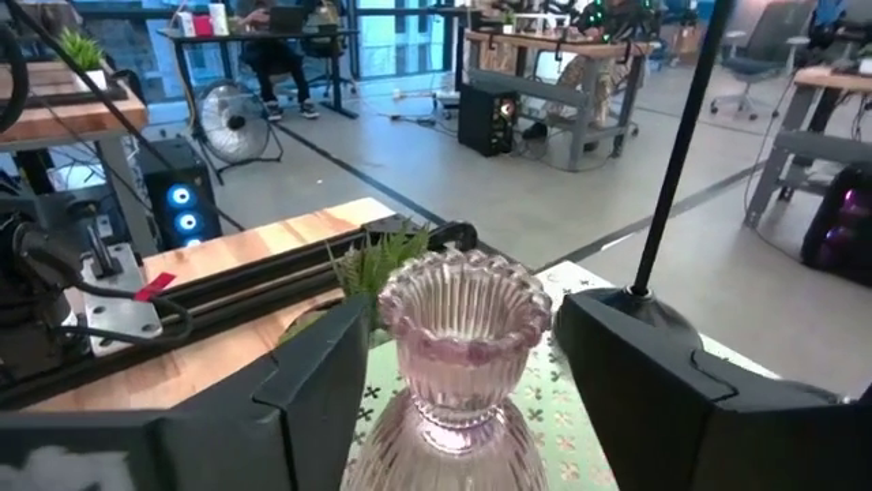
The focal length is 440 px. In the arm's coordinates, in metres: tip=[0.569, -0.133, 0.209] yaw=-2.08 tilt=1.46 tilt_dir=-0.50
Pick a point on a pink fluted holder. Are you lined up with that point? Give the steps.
Pink fluted holder: at (461, 356)
Where the gripper would land if it went straight down: (475, 319)
Offset right in the picture ~ -0.004 m
Offset up in the picture ~ -0.019 m
Picture right, in the arm's axes = (cos(yaw), sin(yaw)) = (cos(-2.08), sin(-2.08)) = (-0.487, -0.873)
Picture up, in the arm's axes = (-sin(yaw), cos(yaw)) = (0.873, -0.487)
Move = offset right * picture right + offset up * picture up = -0.004 * (-0.487, -0.873) + (-0.019) * (0.873, -0.487) = (-0.015, 0.013) m
New position = tip + move = (0.569, -0.133) + (-0.015, 0.013) = (0.554, -0.120) m
Distance to move = sqrt((-0.015)**2 + 0.013**2) = 0.01985 m
Lined up (within 0.02 m)? 0.01985 < 0.02, so yes
